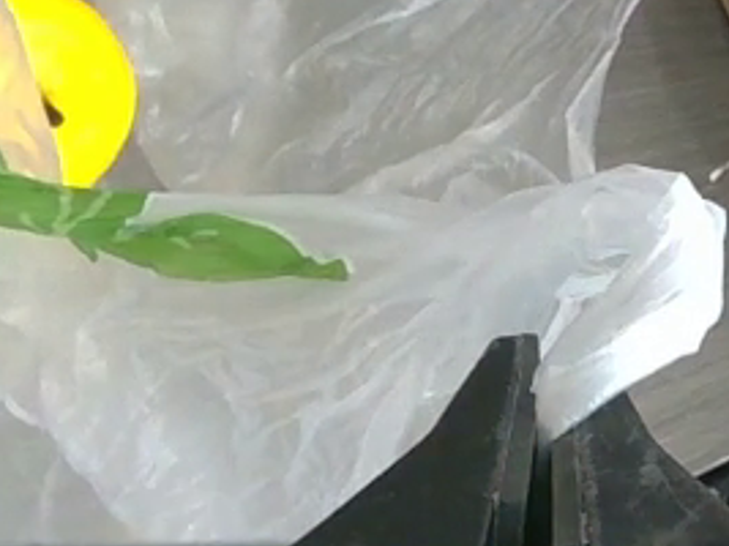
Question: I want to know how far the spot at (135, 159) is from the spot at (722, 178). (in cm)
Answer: approx. 34.2 cm

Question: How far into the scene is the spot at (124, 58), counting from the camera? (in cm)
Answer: approx. 40.9 cm

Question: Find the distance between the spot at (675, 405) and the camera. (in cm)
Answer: approx. 59.7 cm

